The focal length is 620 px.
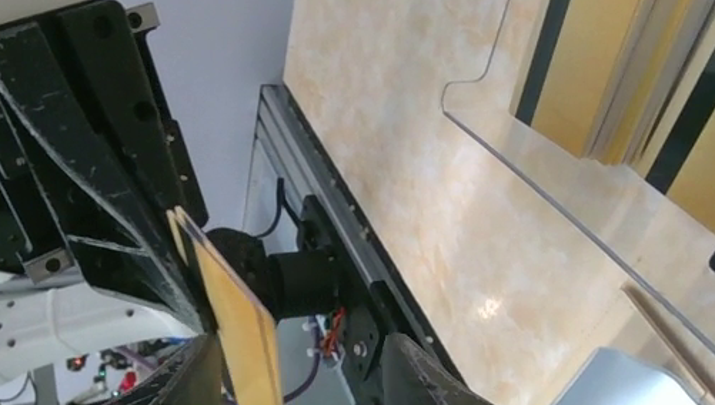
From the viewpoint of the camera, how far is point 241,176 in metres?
0.866

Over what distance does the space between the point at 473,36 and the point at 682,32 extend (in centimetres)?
15.7

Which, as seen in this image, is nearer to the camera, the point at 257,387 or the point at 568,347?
the point at 257,387

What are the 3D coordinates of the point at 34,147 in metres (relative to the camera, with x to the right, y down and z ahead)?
(-0.117, -0.020, 0.218)

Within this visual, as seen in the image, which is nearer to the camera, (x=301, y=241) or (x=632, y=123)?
(x=632, y=123)

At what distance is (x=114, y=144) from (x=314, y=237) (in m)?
0.421

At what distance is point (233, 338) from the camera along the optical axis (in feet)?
0.615

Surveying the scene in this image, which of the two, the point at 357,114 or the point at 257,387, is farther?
the point at 357,114

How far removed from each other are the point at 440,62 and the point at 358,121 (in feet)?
0.435

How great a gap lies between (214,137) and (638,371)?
65.2 centimetres

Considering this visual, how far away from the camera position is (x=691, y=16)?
0.244m

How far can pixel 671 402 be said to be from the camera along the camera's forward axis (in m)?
0.260

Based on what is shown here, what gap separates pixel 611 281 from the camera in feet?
0.976

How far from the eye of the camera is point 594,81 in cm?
26.4

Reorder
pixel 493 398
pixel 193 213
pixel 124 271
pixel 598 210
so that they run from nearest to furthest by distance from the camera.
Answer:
pixel 124 271
pixel 193 213
pixel 598 210
pixel 493 398

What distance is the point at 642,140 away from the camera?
0.886ft

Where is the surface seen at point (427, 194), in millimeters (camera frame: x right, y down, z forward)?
(49, -5, 447)

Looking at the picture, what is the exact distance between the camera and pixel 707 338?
0.253m

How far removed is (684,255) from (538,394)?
12.5cm

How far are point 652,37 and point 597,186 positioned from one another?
0.078 m

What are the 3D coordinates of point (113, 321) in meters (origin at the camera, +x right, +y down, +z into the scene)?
(-0.204, 0.099, 0.497)

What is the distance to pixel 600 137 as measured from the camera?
26.9 cm

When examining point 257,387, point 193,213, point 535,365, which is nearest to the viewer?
point 257,387
